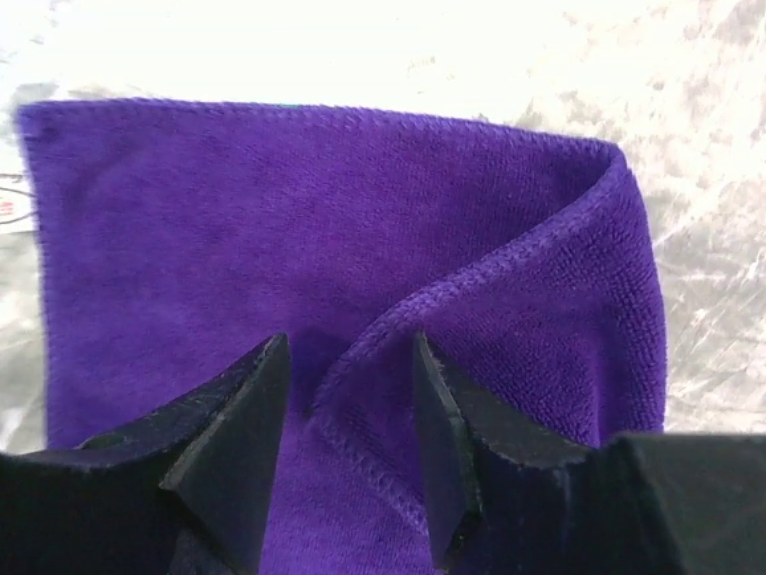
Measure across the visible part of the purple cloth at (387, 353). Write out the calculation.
True size: about 18.5 cm
Endpoints: (49, 353), (664, 353)
Size in pixels = 664 - 49 = 615 px
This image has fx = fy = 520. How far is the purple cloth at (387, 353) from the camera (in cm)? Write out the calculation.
Depth = focal length * true size / size in pixels = 520 * 18.5 / 615 = 15.6 cm
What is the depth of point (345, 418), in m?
0.159
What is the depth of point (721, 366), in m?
0.154
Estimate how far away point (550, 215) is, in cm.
14.2
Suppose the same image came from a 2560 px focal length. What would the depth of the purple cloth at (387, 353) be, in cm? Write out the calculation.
Depth = focal length * true size / size in pixels = 2560 * 18.5 / 615 = 77.0 cm
